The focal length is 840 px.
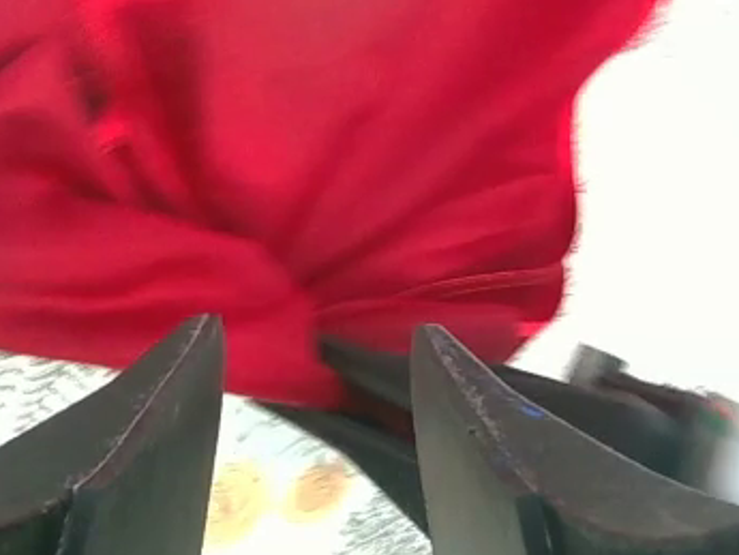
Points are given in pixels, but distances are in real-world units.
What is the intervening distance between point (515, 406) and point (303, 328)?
0.442 feet

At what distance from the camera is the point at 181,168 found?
8.35 inches

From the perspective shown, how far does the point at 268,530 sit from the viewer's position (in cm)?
30.6

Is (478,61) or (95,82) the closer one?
(95,82)

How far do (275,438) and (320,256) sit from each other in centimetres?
7.4

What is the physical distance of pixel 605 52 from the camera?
0.273 meters

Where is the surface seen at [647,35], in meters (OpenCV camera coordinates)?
(0.102, -0.089, 0.308)

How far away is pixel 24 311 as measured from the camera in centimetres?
19.0

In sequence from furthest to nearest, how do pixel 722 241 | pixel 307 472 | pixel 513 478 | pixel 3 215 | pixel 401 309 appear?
pixel 722 241 > pixel 307 472 > pixel 401 309 > pixel 3 215 > pixel 513 478

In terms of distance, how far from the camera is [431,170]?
0.258m

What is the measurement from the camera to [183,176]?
213mm

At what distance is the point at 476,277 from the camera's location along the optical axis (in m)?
0.279

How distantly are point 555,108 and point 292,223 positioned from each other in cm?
9.7

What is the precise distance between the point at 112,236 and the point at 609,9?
172mm

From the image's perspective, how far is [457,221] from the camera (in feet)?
0.884

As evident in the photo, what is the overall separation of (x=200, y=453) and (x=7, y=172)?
0.092 m

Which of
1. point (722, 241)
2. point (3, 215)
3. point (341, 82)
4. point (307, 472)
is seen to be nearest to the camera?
point (3, 215)

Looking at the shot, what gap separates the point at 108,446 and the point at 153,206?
5.01 inches

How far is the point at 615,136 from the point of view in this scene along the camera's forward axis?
0.323 m

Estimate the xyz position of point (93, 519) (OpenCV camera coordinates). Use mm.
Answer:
(-23, 20, 69)

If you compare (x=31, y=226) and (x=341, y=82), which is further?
(x=341, y=82)

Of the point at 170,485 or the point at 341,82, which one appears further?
the point at 341,82

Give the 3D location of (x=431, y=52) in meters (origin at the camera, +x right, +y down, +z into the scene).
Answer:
(0.018, -0.066, 0.247)
